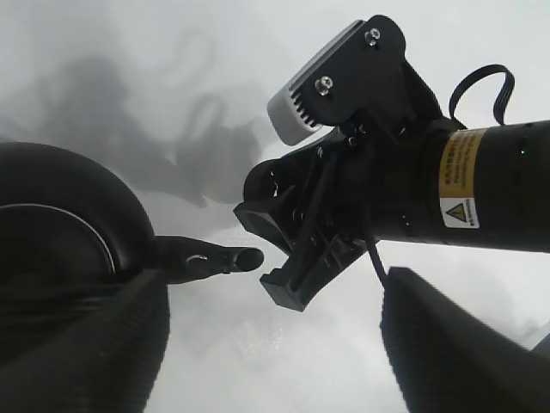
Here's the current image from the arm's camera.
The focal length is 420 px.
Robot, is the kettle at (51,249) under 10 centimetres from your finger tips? no
